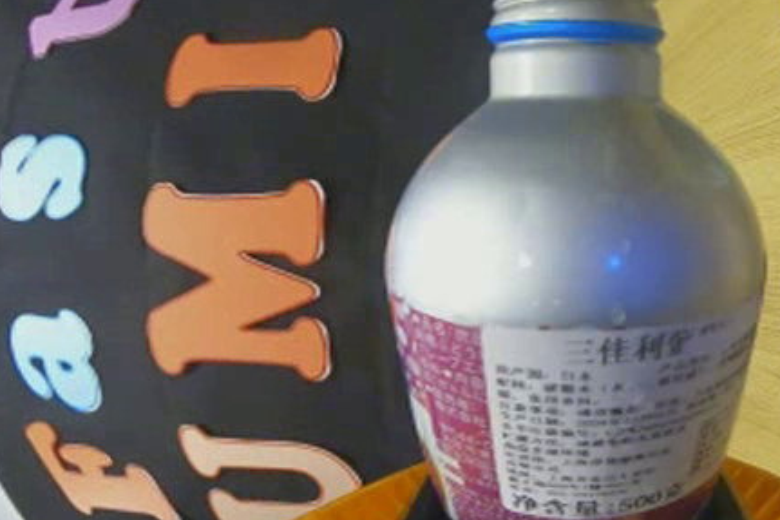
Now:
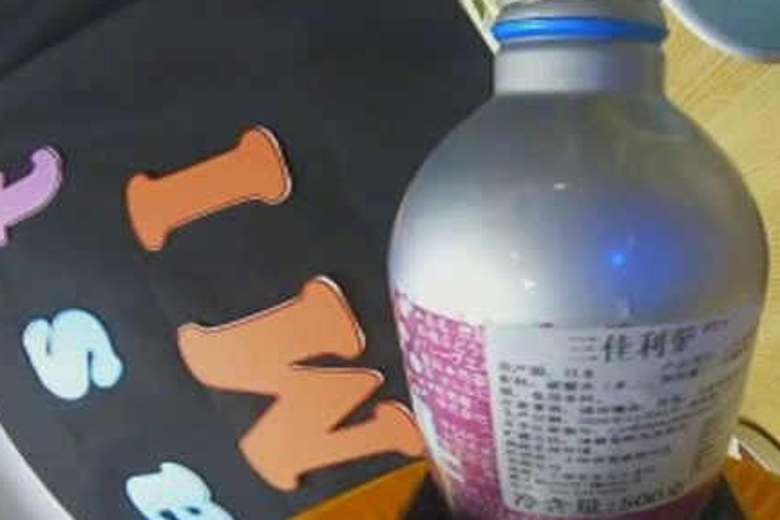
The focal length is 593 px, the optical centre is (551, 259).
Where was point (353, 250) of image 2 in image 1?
[358, 167]
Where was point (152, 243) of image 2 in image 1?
[176, 100]
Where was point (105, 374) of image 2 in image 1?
[60, 205]
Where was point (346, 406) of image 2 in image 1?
[270, 310]
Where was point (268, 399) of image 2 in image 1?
[200, 279]
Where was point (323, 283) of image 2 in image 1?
[311, 186]
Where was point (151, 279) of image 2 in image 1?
[154, 132]
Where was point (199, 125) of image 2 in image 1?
[280, 10]
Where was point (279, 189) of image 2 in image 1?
[320, 88]
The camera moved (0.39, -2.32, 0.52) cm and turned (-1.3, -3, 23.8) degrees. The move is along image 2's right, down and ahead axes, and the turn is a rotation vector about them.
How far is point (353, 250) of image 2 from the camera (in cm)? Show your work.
In image 1: (358, 167)
Lens distortion: too large to triangulate
Depth ≈ 62.2 cm
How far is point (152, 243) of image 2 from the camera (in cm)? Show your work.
In image 1: (176, 100)
Lens distortion: too large to triangulate
Depth ≈ 55.8 cm
